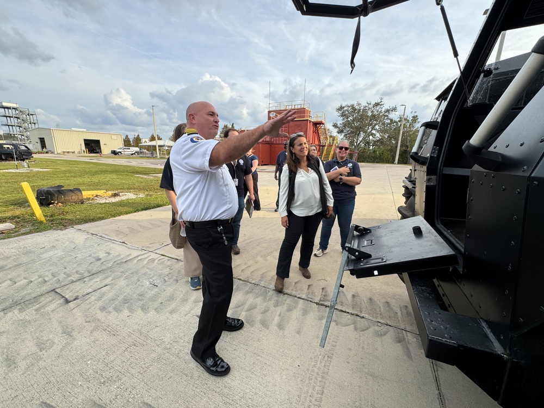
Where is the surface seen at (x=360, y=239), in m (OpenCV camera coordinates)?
(0.69, 0.28, 1.96)

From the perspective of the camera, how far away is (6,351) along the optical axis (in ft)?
6.39

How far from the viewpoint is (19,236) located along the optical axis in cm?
420

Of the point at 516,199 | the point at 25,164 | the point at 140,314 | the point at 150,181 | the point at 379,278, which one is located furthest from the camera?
the point at 25,164

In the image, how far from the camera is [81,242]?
159 inches

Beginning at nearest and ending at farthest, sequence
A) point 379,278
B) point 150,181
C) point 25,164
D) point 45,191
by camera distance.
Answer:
point 379,278 < point 45,191 < point 150,181 < point 25,164

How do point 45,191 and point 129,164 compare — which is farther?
point 129,164

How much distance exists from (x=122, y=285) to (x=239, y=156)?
97.0 inches

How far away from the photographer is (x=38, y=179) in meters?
10.8

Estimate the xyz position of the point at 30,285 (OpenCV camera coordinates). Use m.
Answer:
(-2.70, 0.91, 2.81)

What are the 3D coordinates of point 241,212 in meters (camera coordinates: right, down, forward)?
(-0.47, 0.13, 3.82)

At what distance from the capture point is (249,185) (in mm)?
3893

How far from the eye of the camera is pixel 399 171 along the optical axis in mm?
17688

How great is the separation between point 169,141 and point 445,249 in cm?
7150

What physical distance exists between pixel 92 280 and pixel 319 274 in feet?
8.93

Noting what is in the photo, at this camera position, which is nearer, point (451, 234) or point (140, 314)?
point (451, 234)

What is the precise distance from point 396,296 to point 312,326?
1.09 m

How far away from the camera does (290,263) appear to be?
276 centimetres

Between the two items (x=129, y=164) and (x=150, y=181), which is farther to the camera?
(x=129, y=164)

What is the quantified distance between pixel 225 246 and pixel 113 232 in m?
3.78

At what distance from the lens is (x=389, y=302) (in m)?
2.62

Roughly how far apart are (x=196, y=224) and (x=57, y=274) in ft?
8.39

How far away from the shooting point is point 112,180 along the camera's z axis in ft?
38.1
